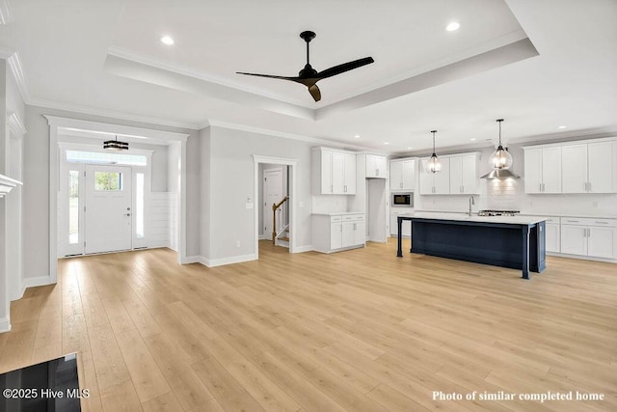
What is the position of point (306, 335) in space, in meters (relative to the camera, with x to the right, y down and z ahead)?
(-0.02, 1.25, 2.91)

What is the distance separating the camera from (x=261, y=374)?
7.43ft

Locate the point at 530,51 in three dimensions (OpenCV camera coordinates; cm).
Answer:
(229, -159, 310)

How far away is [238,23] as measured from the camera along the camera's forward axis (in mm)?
2926

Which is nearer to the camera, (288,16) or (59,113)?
(288,16)

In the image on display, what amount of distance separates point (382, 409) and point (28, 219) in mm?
5342

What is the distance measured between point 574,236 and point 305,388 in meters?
7.06

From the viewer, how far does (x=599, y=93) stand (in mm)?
4145

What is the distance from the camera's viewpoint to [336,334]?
2.93 metres

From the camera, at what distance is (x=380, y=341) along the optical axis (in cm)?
279

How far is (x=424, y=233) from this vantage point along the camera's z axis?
269 inches

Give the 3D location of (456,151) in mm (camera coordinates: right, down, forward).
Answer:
(4304, -1570, 8734)

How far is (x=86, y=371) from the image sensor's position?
230 centimetres

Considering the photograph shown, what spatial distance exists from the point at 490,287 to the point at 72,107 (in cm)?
694

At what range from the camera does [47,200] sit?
4.58m

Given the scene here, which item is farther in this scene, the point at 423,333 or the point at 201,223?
the point at 201,223

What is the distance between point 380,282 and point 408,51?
3.23 m

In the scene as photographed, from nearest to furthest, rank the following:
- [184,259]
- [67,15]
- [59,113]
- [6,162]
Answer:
[67,15]
[6,162]
[59,113]
[184,259]

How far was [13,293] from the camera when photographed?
3871 millimetres

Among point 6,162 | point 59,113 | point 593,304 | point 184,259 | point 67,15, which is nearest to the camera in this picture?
point 67,15

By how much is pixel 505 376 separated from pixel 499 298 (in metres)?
1.99

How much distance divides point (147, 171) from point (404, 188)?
7408 millimetres
